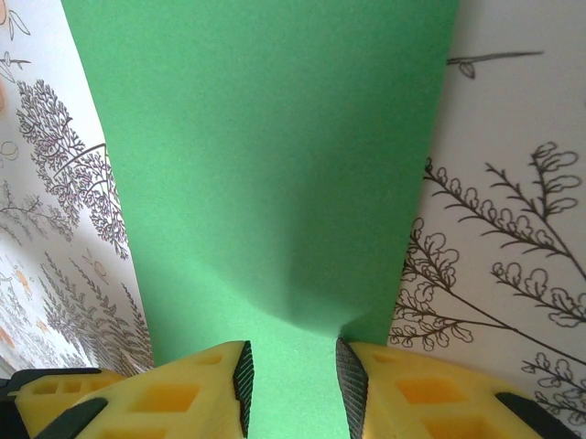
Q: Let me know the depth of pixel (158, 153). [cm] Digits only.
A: 10.0
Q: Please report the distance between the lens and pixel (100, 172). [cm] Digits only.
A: 12.3
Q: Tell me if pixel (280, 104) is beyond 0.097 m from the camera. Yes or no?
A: no
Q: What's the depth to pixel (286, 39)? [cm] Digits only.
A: 6.5
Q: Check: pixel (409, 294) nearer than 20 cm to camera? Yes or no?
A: yes
